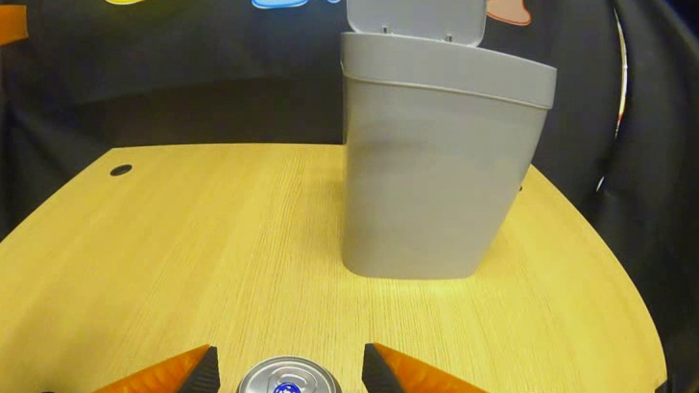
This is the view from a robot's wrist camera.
distance point (x=412, y=322) and point (x=444, y=366)
A. 3.1 centimeters B. 6.6 centimeters C. 1.4 centimeters D. 0.7 centimeters
-> B. 6.6 centimeters
Point (x=141, y=232) or point (x=404, y=195): which one is farther away from the camera?
A. point (x=141, y=232) B. point (x=404, y=195)
-> A. point (x=141, y=232)
At what distance from the camera does point (x=412, y=322) appear?
A. 14.6 centimeters B. 58.7 centimeters C. 29.2 centimeters D. 7.3 centimeters
-> C. 29.2 centimeters
I'd like the distance from the camera to point (x=444, y=366).
A. 4.0 centimeters B. 7.3 centimeters C. 13.4 centimeters D. 24.5 centimeters
-> D. 24.5 centimeters
I want to know how far point (x=461, y=189) is from the camera.
A. 41.2 centimeters B. 12.4 centimeters C. 18.5 centimeters D. 27.6 centimeters
-> D. 27.6 centimeters
Quick check: how far is point (x=404, y=195) from point (x=141, y=232)?
A. 17.1 centimeters B. 8.0 centimeters C. 78.1 centimeters D. 36.5 centimeters
-> D. 36.5 centimeters
Give me the depth of point (x=453, y=220).
A. 29.8 centimeters B. 19.0 centimeters
-> A. 29.8 centimeters
Depth reading at point (x=426, y=147)?
A. 7.4 centimeters B. 4.0 centimeters C. 13.6 centimeters D. 25.0 centimeters
-> D. 25.0 centimeters
